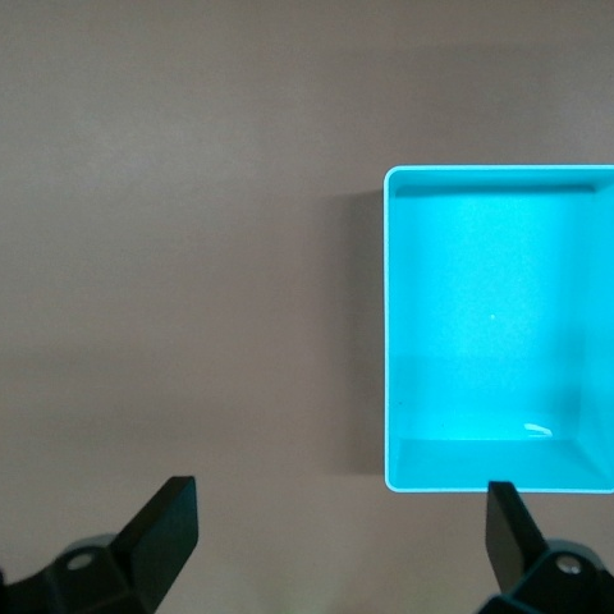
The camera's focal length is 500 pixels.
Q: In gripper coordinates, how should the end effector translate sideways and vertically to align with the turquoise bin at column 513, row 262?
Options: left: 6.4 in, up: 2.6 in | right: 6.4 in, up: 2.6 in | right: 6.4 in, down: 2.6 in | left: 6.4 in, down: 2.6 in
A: right: 6.4 in, up: 2.6 in
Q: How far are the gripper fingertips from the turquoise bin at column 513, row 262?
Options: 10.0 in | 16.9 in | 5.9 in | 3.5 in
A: 16.9 in
